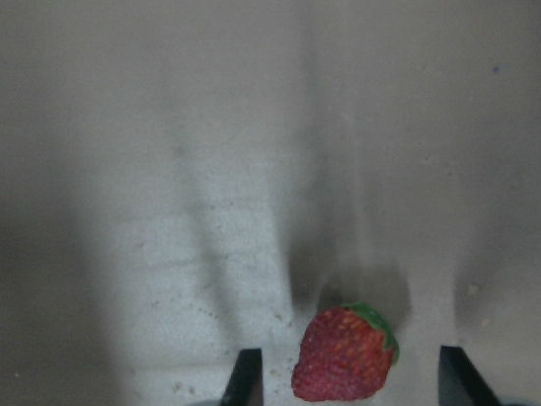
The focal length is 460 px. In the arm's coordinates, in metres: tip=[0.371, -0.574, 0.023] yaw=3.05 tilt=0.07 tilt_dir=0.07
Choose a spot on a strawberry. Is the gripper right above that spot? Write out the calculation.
Strawberry: pixel (349, 350)
Where the gripper would land: (350, 373)
Error right in the image ≈ 0.000 m
Error up in the image ≈ 0.008 m
Image right, in the arm's axes = (cos(yaw), sin(yaw)) = (cos(3.05), sin(3.05)) = (-0.996, 0.091)
Image up, in the arm's axes = (-sin(yaw), cos(yaw)) = (-0.091, -0.996)
Move = error right * image right + error up * image up = 0.000 * (-0.996, 0.091) + 0.008 * (-0.091, -0.996) = (-0.001, -0.008) m
Goal = tip + move = (0.371, -0.574) + (-0.001, -0.008) = (0.370, -0.582) m
Distance to move = sqrt((-0.001)^2 + (-0.008)^2) = 0.008 m
Lined up (within 0.02 m)? 0.008 < 0.02, so yes
